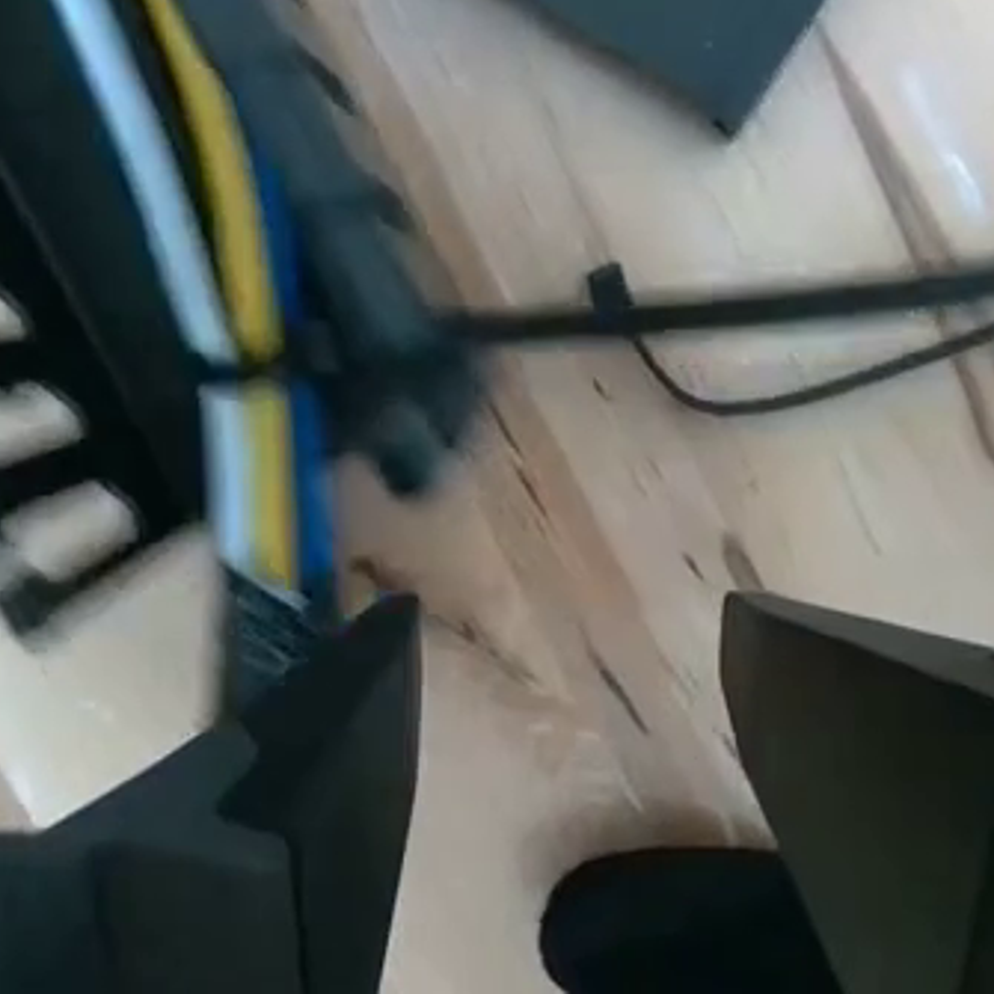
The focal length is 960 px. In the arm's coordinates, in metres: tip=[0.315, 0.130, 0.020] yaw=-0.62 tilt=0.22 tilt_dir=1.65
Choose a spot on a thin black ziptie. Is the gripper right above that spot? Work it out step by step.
Thin black ziptie: pixel (864, 289)
Going straight down, the gripper lands at: (579, 569)
Gap right in the image ≈ 0.035 m
Gap up in the image ≈ 0.037 m
Image right, in the arm's axes = (cos(yaw), sin(yaw)) = (cos(-0.62), sin(-0.62)) = (0.814, -0.581)
Image up, in the arm's axes = (-sin(yaw), cos(yaw)) = (0.581, 0.814)
Move = gap right * image right + gap up * image up = 0.035 * (0.814, -0.581) + 0.037 * (0.581, 0.814) = (0.050, 0.010) m
Target = tip + move = (0.315, 0.130) + (0.050, 0.010) = (0.365, 0.140) m
Distance to move = sqrt(0.050^2 + 0.010^2) = 0.051 m
Lined up (within 0.02 m)? 0.051 >= 0.02, so no
